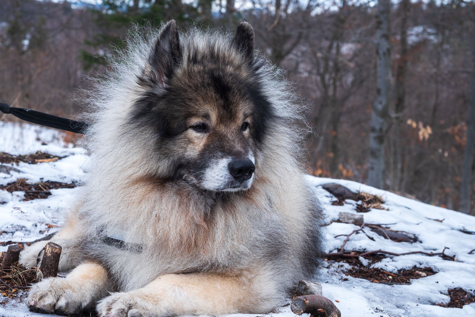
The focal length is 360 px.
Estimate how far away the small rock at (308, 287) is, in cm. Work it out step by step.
Opposite edges: (297, 288), (322, 289)
True span: about 17.2 cm
Apparent span = sqrt((322 - 297)^2 + (289 - 288)^2) = 25 px
Distance = focal length * true span / apparent span = 360 * 17.2 / 25 = 247.7 cm
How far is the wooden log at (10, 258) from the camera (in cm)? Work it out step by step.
Opposite edges: (13, 245), (8, 269)
True span: about 16.7 cm
Apparent span = sqrt((13 - 8)^2 + (269 - 245)^2) = 25 px
Distance = focal length * true span / apparent span = 360 * 16.7 / 25 = 240.5 cm
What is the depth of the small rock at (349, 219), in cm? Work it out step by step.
Opposite edges: (338, 217), (363, 220)
True span: about 29.9 cm
Apparent span = sqrt((363 - 338)^2 + (220 - 217)^2) = 25 px
Distance = focal length * true span / apparent span = 360 * 29.9 / 25 = 430.6 cm
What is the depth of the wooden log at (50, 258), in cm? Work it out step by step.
Opposite edges: (52, 242), (45, 277)
True span: about 22.7 cm
Apparent span = sqrt((52 - 45)^2 + (277 - 242)^2) = 36 px
Distance = focal length * true span / apparent span = 360 * 22.7 / 36 = 227.0 cm
